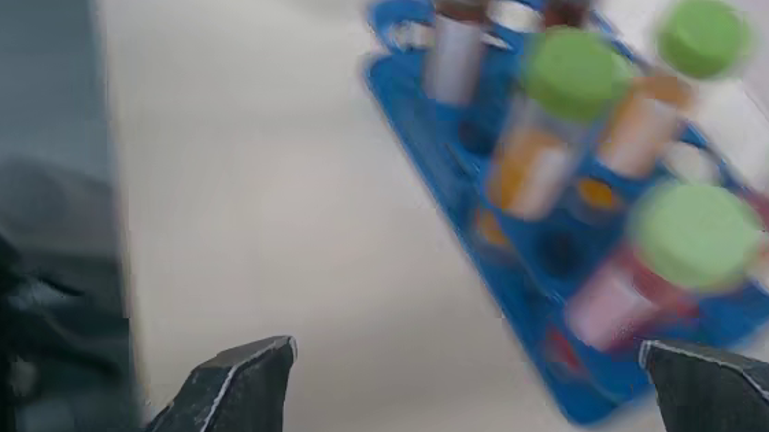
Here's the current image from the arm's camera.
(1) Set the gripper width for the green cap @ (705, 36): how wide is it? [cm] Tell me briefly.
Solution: The green cap @ (705, 36) has a width of 3.2 cm.
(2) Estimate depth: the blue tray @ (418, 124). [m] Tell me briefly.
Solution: Seen from the camera, the blue tray @ (418, 124) lies at a depth of 0.294 m.
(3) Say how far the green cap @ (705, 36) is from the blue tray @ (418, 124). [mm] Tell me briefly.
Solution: From the green cap @ (705, 36) to the blue tray @ (418, 124) it is 143 mm.
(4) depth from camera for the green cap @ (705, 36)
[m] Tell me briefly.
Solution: The camera sees the green cap @ (705, 36) at a depth of 0.201 m.
